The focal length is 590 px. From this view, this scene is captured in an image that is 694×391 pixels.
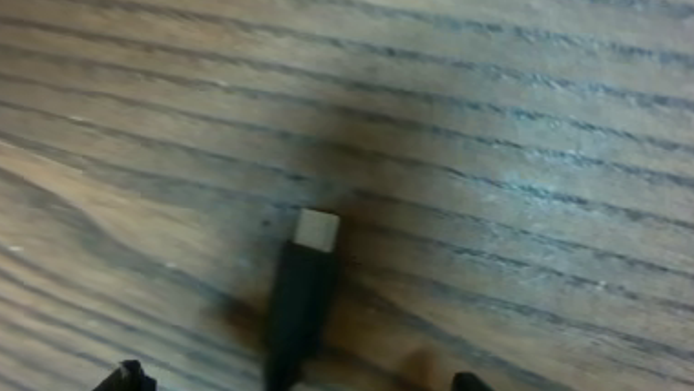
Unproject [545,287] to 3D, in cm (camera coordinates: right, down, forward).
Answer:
(3.7, 1.7, 11.5)

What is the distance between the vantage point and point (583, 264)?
115 mm

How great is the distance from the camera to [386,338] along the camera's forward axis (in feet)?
0.39

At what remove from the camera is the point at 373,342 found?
11.8 centimetres

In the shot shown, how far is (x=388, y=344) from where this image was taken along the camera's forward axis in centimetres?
11.8

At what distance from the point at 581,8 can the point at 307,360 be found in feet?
0.28

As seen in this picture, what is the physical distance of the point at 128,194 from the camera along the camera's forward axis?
12.1 cm

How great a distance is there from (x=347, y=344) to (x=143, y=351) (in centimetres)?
4.3

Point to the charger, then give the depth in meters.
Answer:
[307,293], 0.118 meters

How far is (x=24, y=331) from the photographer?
12.3cm

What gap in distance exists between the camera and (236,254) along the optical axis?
119 millimetres

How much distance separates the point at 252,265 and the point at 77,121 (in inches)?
1.90

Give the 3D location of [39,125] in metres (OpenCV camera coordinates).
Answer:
(-0.066, -0.015, 0.122)

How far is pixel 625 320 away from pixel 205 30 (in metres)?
0.10

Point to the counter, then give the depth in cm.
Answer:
(609,77), 11.4 cm

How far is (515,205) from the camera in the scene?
115mm
